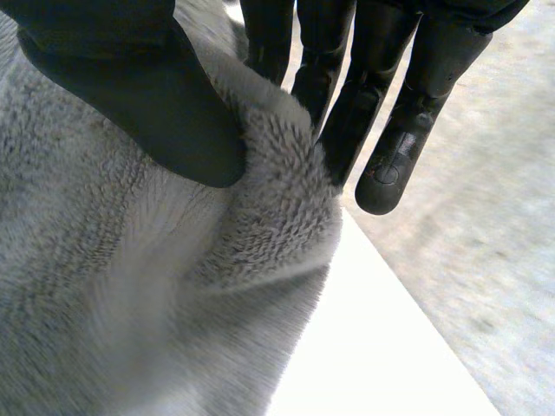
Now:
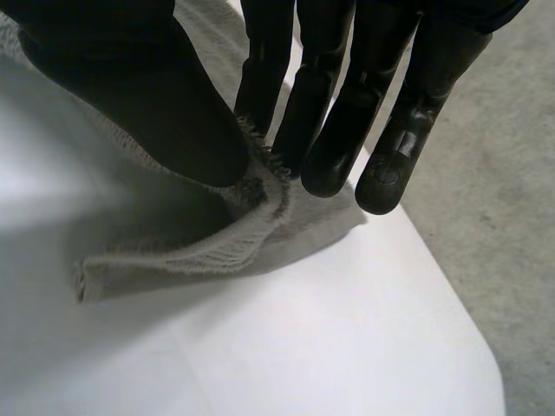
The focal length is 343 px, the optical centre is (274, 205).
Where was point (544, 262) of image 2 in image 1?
out of view
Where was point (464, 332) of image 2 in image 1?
out of view
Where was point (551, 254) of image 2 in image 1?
out of view
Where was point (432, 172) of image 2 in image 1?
[530, 375]
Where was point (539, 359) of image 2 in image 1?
out of view
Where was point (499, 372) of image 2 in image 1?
out of view
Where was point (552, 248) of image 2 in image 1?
out of view
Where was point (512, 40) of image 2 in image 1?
out of view
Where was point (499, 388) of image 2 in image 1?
out of view
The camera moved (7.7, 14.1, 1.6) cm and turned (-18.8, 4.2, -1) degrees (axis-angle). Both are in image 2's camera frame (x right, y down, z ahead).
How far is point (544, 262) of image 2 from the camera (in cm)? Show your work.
Same point in image 1: out of view, so can't triangulate
Depth by eye ≈ 53.9 cm
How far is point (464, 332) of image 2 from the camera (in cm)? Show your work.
Same point in image 1: out of view, so can't triangulate
Depth by eye ≈ 53.6 cm
